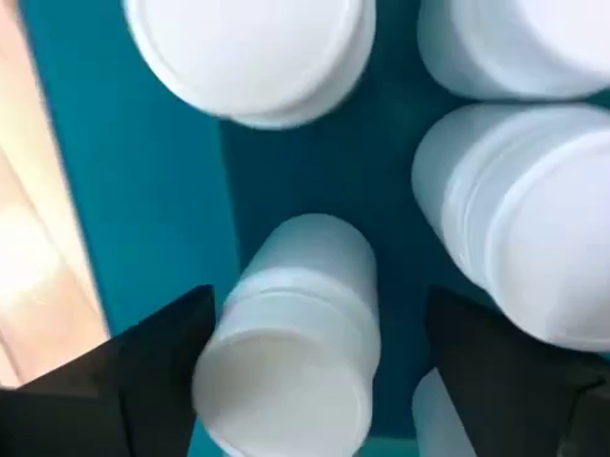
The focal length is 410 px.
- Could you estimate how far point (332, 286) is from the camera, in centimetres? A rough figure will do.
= 8
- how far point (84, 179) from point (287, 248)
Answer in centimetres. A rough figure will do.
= 9
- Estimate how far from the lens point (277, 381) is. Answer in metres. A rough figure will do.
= 0.07
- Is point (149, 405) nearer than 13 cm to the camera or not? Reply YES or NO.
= YES.
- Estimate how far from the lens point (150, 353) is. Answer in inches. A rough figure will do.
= 3
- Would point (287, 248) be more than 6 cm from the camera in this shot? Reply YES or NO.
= YES.
